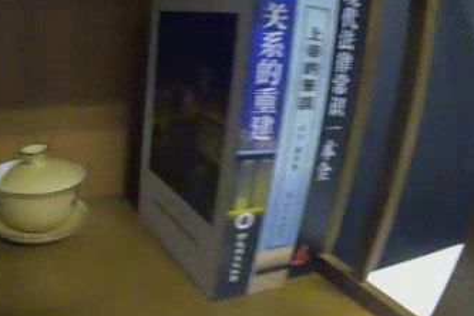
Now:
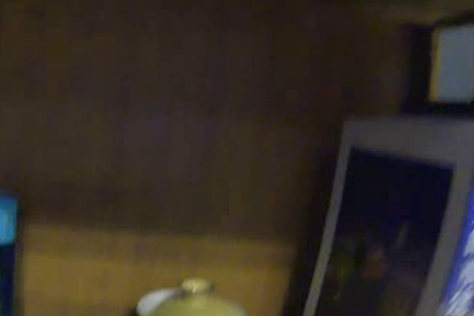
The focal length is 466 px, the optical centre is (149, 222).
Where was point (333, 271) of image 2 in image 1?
[158, 121]
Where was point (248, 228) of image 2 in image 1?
[78, 95]
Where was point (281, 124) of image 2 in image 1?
[93, 2]
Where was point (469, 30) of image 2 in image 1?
out of view
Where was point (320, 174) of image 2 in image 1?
[137, 43]
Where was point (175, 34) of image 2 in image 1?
out of view
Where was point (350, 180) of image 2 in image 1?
[161, 40]
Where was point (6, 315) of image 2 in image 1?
out of view
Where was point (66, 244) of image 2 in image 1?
out of view
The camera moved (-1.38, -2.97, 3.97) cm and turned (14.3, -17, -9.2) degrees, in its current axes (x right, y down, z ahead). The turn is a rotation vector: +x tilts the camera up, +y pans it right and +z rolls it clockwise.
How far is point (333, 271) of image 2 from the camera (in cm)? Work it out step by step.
In image 1: (158, 121)
Lens distortion: too large to triangulate
Depth ~ 33.2 cm
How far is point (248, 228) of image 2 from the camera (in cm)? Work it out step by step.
In image 1: (78, 95)
Lens distortion: too large to triangulate
Depth ~ 40.9 cm
